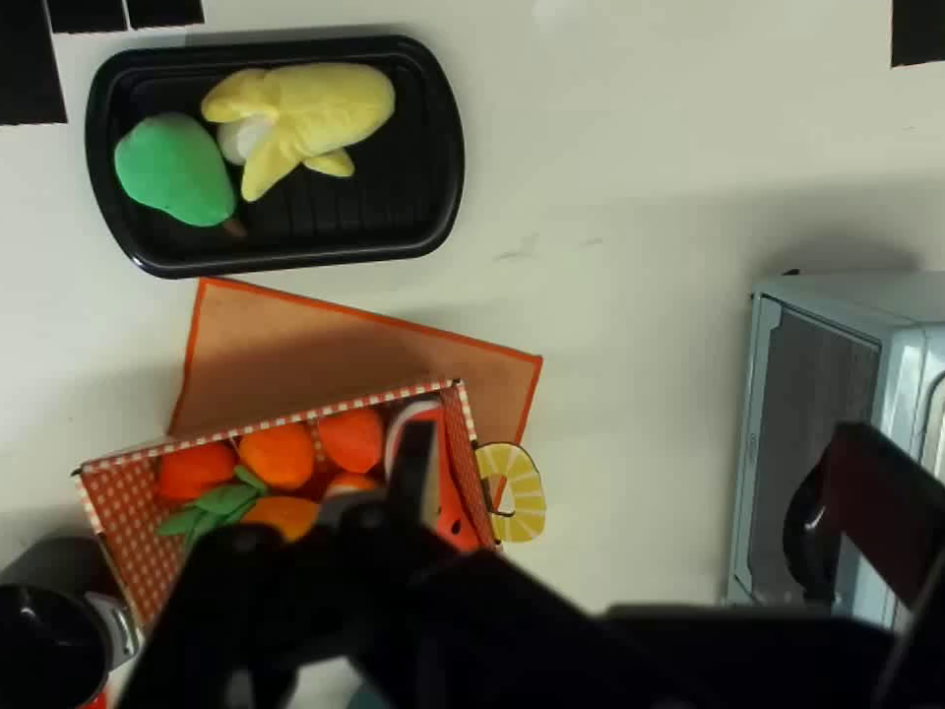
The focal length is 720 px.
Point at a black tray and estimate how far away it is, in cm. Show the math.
Location: (324, 220)
Opposite edges: (88, 167), (462, 146)
Size in pixels = √((462 − 88)² + (167 − 146)²) = 375 px
Physical size ≈ 25.8 cm
Distance = focal length × physical size ÷ size in pixels = 720 × 25.8 ÷ 375 = 49.5 cm
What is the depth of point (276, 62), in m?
0.493
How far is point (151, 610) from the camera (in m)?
0.522
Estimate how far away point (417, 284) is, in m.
0.574
